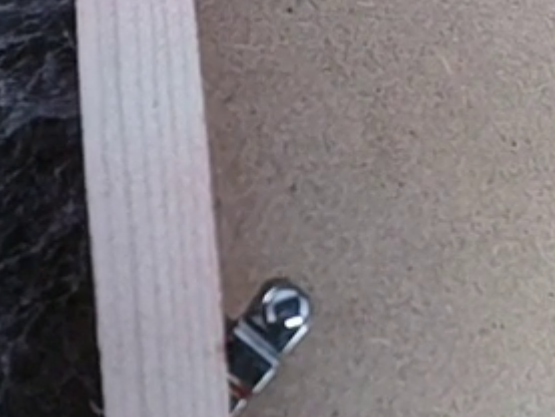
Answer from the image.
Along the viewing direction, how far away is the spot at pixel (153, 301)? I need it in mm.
I'd say 82 millimeters.
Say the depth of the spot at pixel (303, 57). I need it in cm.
It's roughly 10.5 centimeters from the lens.
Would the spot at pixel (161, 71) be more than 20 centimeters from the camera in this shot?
no
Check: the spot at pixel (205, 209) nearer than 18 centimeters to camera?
yes
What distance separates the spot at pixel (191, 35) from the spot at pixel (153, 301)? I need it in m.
roughly 0.036 meters
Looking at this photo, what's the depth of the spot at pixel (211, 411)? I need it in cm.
The depth is 8.1 centimeters.
